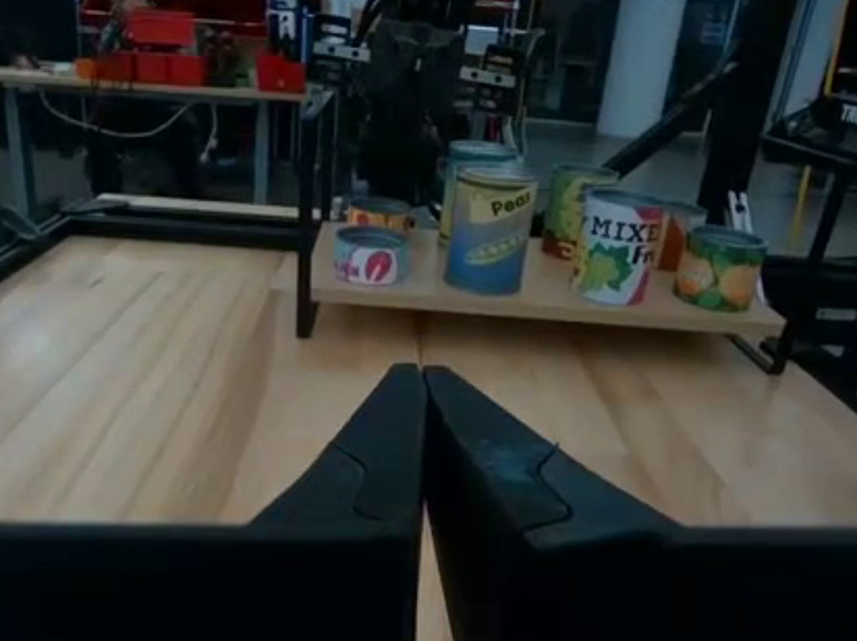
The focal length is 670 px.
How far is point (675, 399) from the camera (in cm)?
50.8
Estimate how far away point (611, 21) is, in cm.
491.5
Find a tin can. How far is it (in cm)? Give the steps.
Position in the image: (725, 252)
Endpoints: (681, 258), (758, 279)
Size in pixels = √((758 - 681)² + (279 - 258)²) = 80 px
Real size ≈ 6.3 cm
Depth = focal length · real size / size in pixels = 670 · 6.3 / 80 = 52.8 cm
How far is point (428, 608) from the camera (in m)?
0.312
